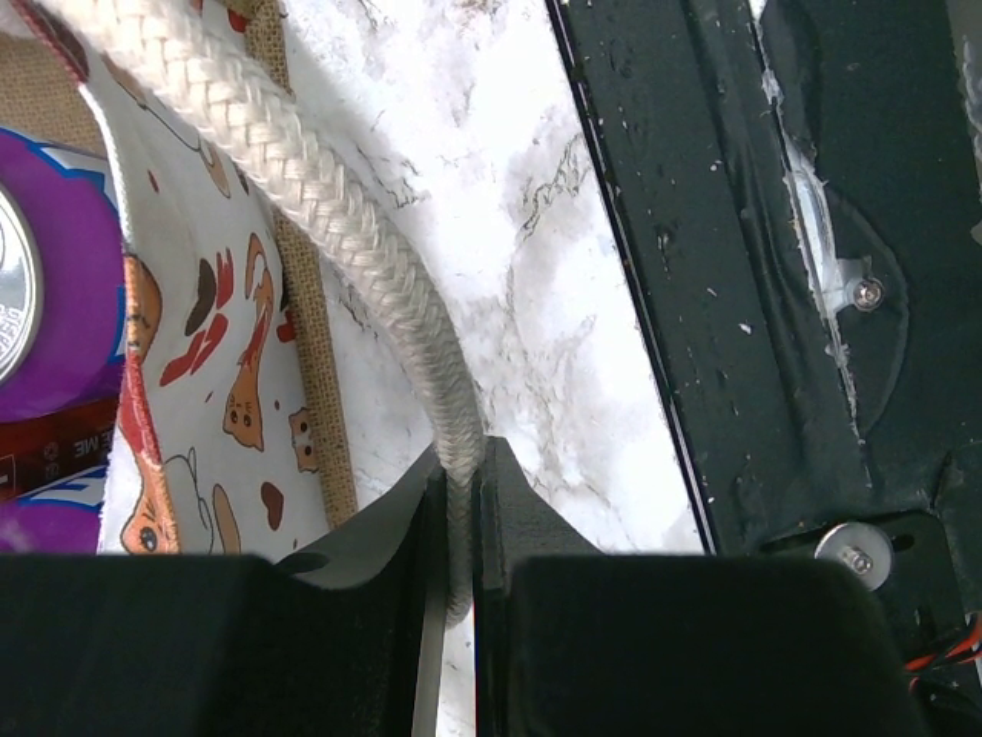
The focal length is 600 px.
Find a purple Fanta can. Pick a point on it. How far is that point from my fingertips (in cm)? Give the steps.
Where the fingertips would meet: at (467, 451), depth ≈ 14.9 cm
Purple Fanta can: at (63, 295), depth ≈ 12.1 cm
Ahead = object depth − fingertip depth = 12.1 − 14.9 = -2.8 cm
Right of the fingertips ≈ -8.1 cm
Down from the fingertips ≈ -3.5 cm
Total distance = √(ahead² + right² + down²) = √((-2.8)² + (-8.1)² + (-3.5)²) = 9.3 cm
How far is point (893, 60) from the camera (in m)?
0.207
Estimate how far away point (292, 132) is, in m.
0.072
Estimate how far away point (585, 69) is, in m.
0.214
